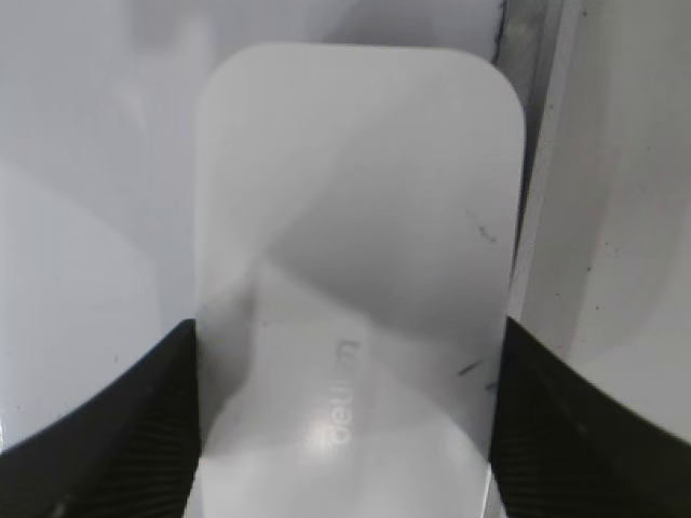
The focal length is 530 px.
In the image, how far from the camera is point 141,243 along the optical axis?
14.2 cm

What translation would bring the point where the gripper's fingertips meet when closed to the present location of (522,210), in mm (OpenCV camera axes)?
(48, -33, 22)

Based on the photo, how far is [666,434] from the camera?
0.075m

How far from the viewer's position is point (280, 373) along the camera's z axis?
102 millimetres

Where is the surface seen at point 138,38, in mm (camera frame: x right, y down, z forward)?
(-50, -48, 127)

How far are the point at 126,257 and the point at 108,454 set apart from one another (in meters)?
0.083

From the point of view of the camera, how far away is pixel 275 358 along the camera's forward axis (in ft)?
0.334

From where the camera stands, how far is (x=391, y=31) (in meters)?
0.127

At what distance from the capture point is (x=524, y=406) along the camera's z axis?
0.093 meters

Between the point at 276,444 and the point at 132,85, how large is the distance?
0.298 feet

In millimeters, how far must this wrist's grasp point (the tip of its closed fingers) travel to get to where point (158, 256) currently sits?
58

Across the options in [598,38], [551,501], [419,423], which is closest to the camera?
[551,501]

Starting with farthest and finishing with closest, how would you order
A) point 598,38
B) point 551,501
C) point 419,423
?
point 598,38, point 419,423, point 551,501

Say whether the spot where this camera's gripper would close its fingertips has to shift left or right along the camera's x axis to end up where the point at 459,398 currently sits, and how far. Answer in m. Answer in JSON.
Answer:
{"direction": "right", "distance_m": 0.023}

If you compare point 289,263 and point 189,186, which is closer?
point 289,263

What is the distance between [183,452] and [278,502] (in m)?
0.024

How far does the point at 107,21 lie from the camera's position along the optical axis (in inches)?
4.96

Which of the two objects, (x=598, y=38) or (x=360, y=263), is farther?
(x=598, y=38)

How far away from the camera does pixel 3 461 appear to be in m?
0.067

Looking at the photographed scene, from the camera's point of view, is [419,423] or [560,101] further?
[560,101]

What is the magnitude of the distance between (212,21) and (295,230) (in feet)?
0.205

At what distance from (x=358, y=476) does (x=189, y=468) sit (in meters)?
0.033

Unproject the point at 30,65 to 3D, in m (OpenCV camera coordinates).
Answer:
(-0.076, -0.042, 0.128)

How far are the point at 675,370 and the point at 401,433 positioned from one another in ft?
0.340

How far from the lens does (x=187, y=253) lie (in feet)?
0.469

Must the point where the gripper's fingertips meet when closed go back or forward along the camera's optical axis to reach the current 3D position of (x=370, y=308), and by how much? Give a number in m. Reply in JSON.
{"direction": "back", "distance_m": 0.022}

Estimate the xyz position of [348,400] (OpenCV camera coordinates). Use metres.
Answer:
(0.000, 0.031, 0.103)
